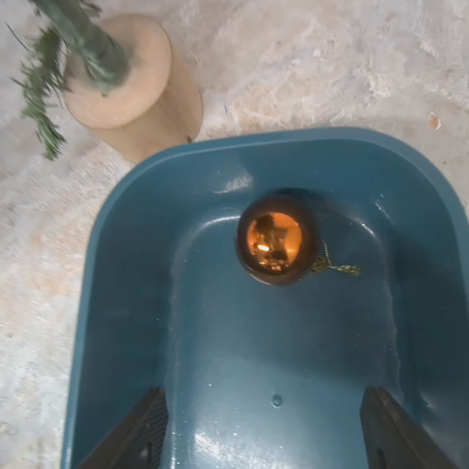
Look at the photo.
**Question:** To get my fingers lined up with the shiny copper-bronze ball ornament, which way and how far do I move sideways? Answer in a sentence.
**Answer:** Laterally, the shiny copper-bronze ball ornament lies away from the gripper tips by 0.6 centimeters right.

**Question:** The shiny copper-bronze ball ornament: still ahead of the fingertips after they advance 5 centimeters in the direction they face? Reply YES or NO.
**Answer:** YES

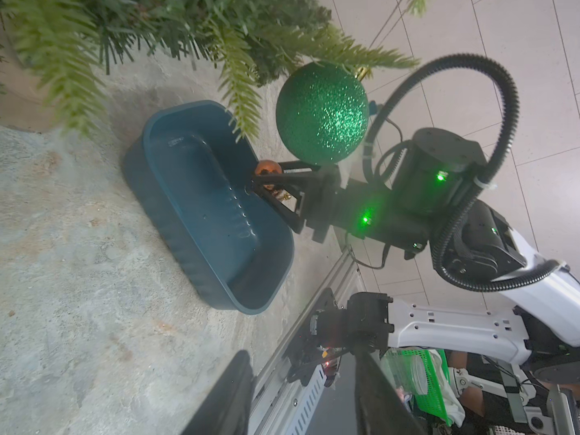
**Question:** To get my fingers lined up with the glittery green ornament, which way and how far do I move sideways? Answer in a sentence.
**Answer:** Laterally, the glittery green ornament lies away from the gripper tips by 1.0 centimeters right.

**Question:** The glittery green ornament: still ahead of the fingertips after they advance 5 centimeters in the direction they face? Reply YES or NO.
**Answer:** YES

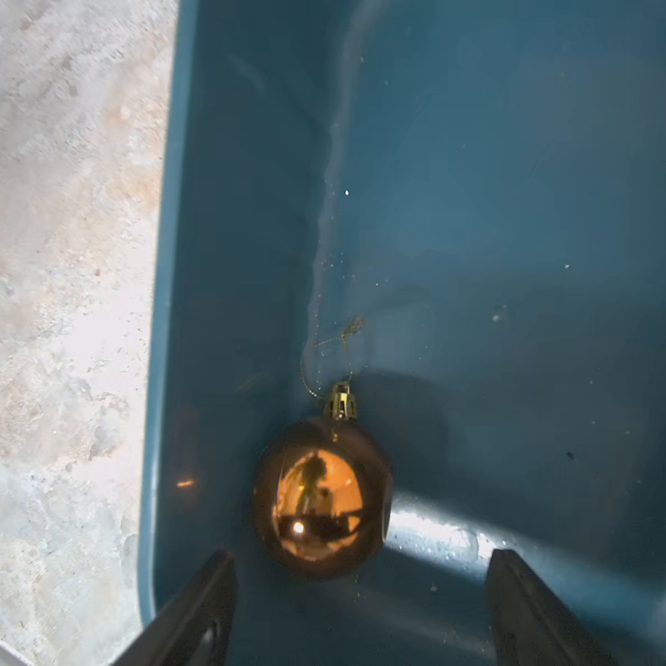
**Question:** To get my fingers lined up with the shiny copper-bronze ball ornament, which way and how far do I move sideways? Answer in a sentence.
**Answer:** Laterally, the shiny copper-bronze ball ornament lies away from the gripper tips by 1.3 centimeters left.

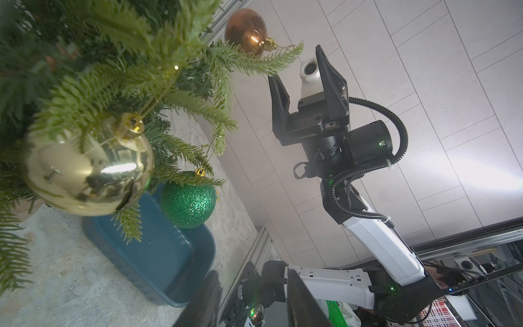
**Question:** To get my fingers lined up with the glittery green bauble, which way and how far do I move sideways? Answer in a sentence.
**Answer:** Laterally, the glittery green bauble lies away from the gripper tips by 6.4 centimeters left.

